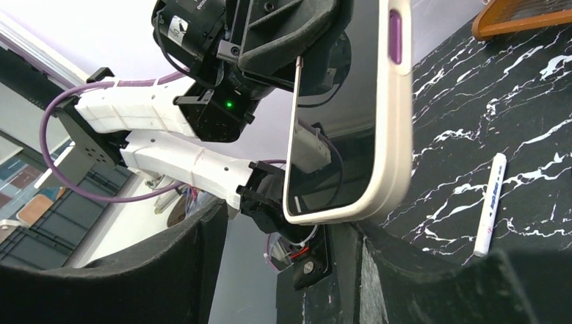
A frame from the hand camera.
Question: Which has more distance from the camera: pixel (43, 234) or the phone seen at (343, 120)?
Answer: Pixel (43, 234).

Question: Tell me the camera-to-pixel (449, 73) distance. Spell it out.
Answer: Fifty-three centimetres.

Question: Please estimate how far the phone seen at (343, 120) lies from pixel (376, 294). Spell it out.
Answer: Six centimetres.

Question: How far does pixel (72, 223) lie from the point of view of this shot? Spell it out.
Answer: Two hundred nineteen centimetres.

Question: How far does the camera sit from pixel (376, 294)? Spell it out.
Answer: Seven centimetres.

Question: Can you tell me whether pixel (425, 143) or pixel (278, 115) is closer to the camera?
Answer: Pixel (425, 143).

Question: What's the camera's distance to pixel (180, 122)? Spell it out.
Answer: Thirty-six centimetres.

